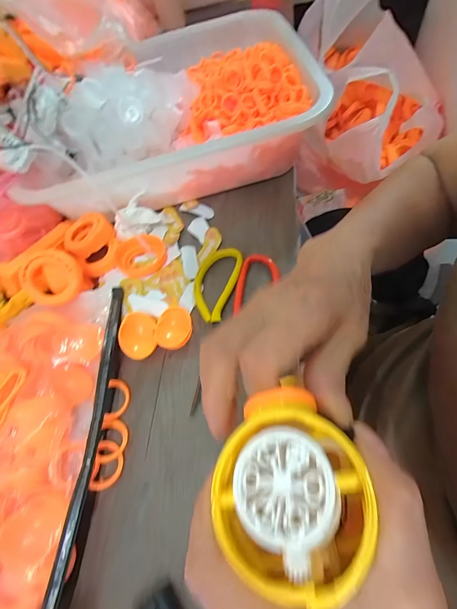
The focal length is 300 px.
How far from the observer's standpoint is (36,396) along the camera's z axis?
26.4 centimetres

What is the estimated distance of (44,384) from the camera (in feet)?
0.894

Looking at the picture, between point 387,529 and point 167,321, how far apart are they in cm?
24.0

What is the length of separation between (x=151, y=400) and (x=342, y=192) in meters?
0.543

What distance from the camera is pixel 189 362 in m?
0.297

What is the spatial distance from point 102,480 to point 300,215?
1.808 ft

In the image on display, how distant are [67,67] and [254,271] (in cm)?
40.7

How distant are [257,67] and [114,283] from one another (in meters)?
0.316

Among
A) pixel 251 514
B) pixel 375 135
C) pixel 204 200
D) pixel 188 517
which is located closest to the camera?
pixel 251 514

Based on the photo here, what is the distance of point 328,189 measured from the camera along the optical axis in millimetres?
643

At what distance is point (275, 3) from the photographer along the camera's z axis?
2.351 ft

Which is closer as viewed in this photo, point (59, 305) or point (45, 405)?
point (45, 405)

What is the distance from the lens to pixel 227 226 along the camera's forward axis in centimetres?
37.0

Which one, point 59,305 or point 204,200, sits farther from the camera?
point 204,200

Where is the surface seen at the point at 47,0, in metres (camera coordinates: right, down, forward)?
(-0.268, -0.449, 0.445)

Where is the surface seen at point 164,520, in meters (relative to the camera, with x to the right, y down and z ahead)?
(-0.050, 0.170, 0.237)

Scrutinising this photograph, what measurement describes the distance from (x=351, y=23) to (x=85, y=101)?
541 millimetres

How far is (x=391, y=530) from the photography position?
10.5cm

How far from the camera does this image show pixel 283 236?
0.356m

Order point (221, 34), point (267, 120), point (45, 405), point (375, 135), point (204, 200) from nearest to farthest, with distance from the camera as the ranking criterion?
point (45, 405) → point (267, 120) → point (204, 200) → point (221, 34) → point (375, 135)

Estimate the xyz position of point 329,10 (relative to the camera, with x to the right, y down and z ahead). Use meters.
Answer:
(0.186, -0.544, 0.558)

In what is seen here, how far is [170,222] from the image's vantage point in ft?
1.263

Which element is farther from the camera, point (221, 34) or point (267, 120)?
point (221, 34)
